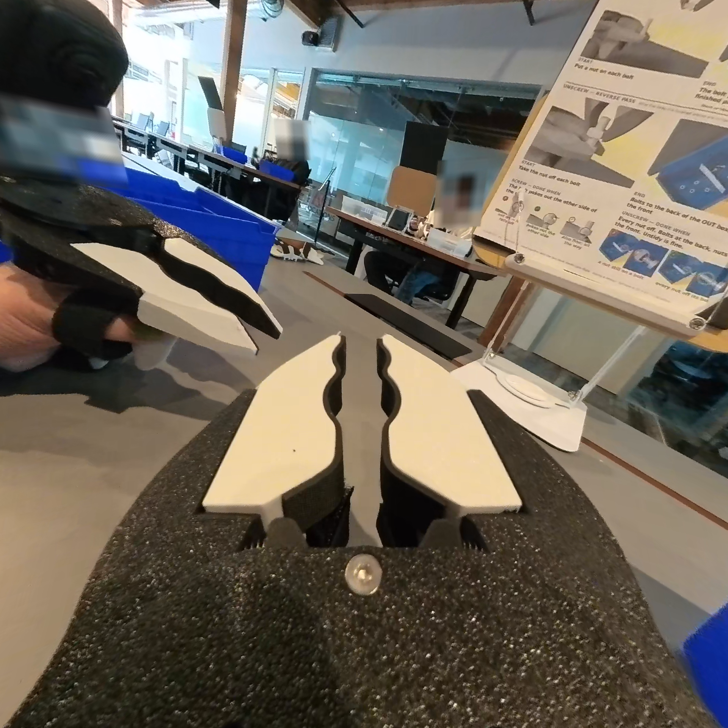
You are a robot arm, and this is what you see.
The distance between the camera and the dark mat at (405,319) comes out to 23 inches.
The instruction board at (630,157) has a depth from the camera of 14 inches.
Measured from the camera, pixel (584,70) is 15 inches away.
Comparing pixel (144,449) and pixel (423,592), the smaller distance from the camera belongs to pixel (423,592).
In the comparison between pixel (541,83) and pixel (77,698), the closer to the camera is pixel (77,698).
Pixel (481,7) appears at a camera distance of 129 inches.
